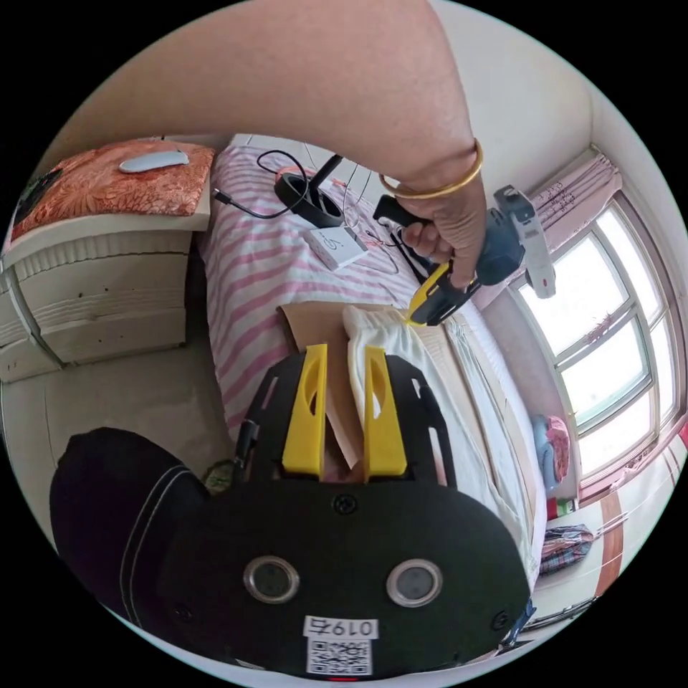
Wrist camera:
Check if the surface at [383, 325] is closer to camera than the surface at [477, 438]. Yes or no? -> yes
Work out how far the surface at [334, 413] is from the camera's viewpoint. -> 0.249 m
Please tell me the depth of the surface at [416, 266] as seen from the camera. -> 0.966 m
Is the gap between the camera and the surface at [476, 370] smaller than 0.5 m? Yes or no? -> no
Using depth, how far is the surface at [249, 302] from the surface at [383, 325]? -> 0.237 m
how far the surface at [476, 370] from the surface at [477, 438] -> 0.409 m
